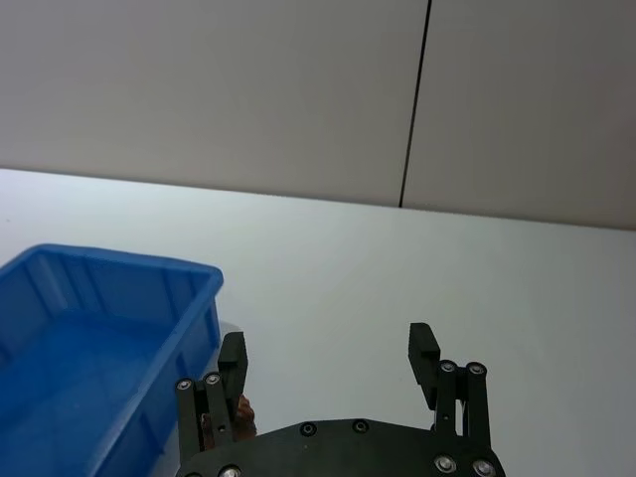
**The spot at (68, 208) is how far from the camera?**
around 524mm

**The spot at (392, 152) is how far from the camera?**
around 516mm

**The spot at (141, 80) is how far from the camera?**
around 514mm

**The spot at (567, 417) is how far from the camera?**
around 292mm

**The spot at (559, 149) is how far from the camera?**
around 471mm

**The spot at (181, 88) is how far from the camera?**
around 512mm

